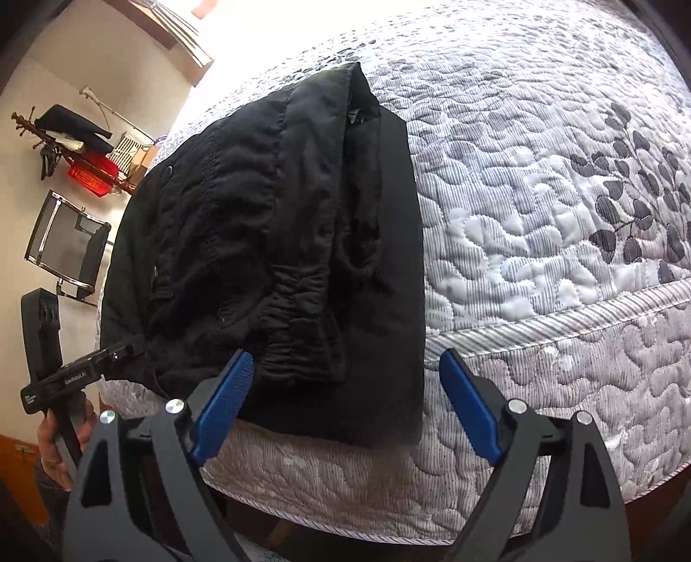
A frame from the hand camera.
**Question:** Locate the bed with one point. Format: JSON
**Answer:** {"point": [562, 216]}

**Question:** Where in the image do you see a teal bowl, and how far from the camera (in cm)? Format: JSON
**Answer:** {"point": null, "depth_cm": null}

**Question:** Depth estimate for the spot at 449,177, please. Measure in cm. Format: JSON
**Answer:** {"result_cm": 16.2}

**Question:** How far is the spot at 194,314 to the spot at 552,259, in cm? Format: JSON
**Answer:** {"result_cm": 22.3}

